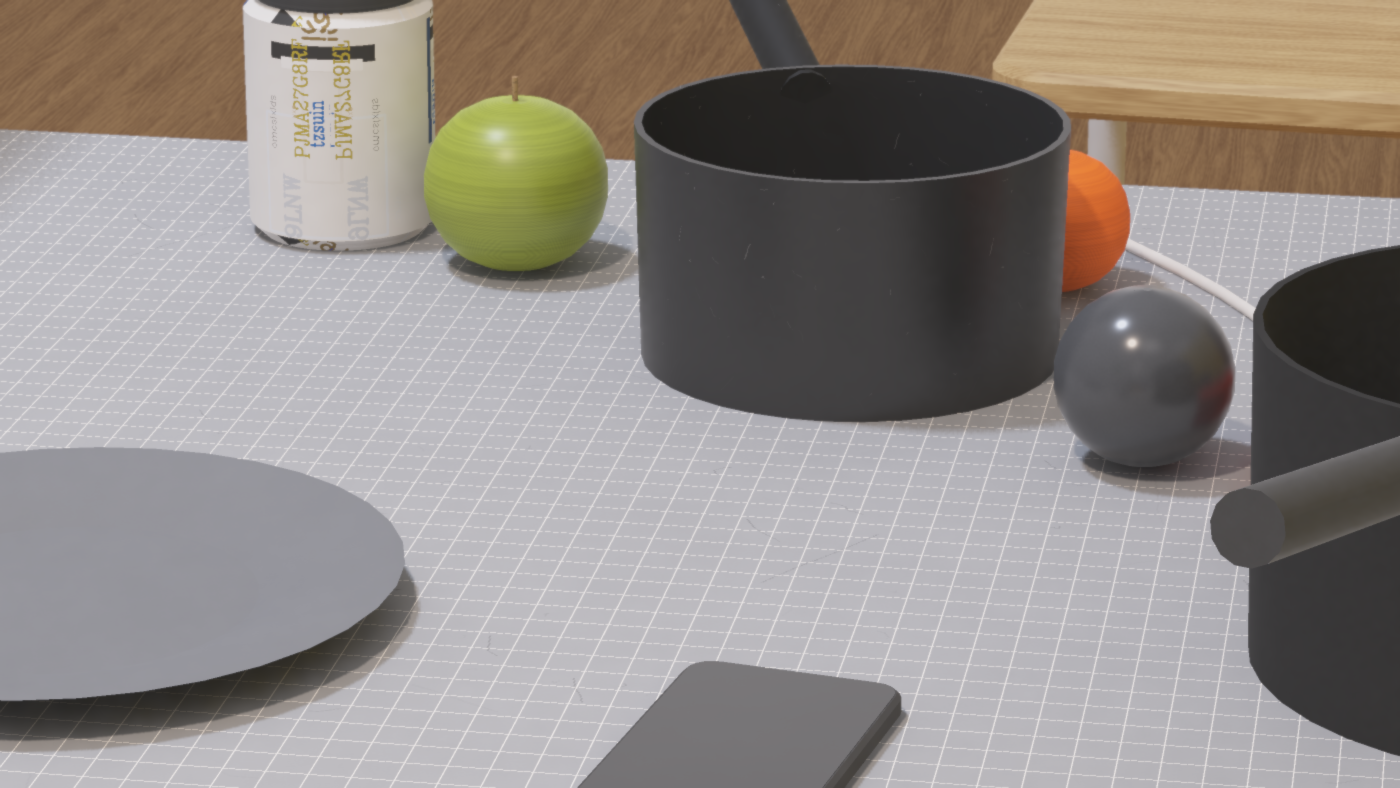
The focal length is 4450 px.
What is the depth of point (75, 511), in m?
1.575
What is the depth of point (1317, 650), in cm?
140.6
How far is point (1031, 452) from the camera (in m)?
1.654
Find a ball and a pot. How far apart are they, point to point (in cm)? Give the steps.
Ball: at (1144, 376), depth ≈ 160.0 cm
Pot: at (848, 254), depth ≈ 166.2 cm
Gap in the image plane ≈ 11.4 cm
Depth gap = 166.2 - 160.0 = 6.2 cm
Total distance = √(gap in the image plane² + depth gap²) = √(11.4² + 6.2²) = 13.0 cm
